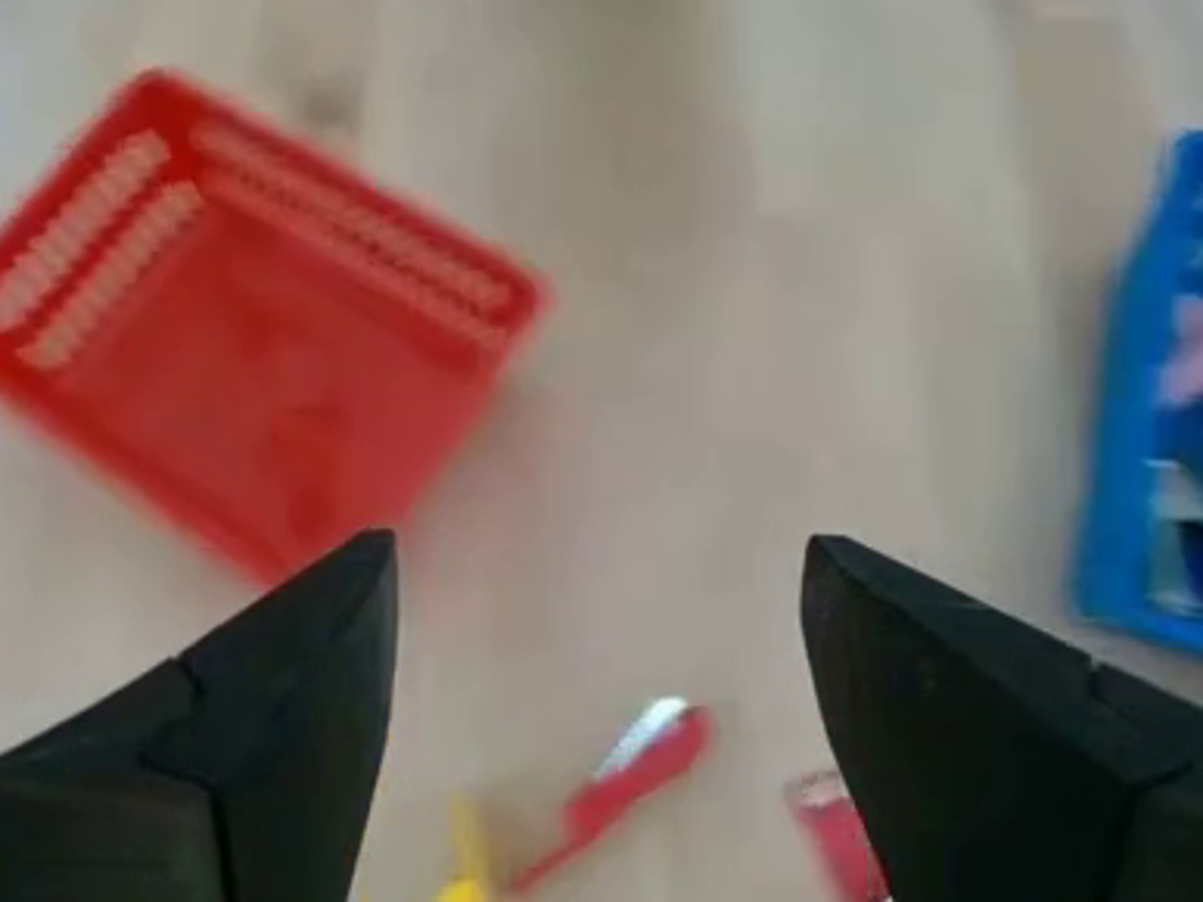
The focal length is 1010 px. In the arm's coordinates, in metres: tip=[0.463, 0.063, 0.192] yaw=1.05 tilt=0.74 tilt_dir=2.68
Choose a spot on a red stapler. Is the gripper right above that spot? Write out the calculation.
Red stapler: at (613, 782)
Where the gripper would land: (590, 730)
Offset right in the image ≈ 0.006 m
Offset up in the image ≈ -0.015 m
Image right, in the arm's axes = (cos(yaw), sin(yaw)) = (cos(1.05), sin(1.05)) = (0.498, 0.867)
Image up, in the arm's axes = (-sin(yaw), cos(yaw)) = (-0.867, 0.498)
Move = offset right × image right + offset up × image up = 0.006 × (0.498, 0.867) + (-0.015) × (-0.867, 0.498) = (0.016, -0.002) m
New position = tip + move = (0.463, 0.063) + (0.016, -0.002) = (0.479, 0.061) m
Length of the move = √(0.016² + (-0.002)²) = 0.016 m
Lined up (within 0.02 m)? 0.016 < 0.02, so yes
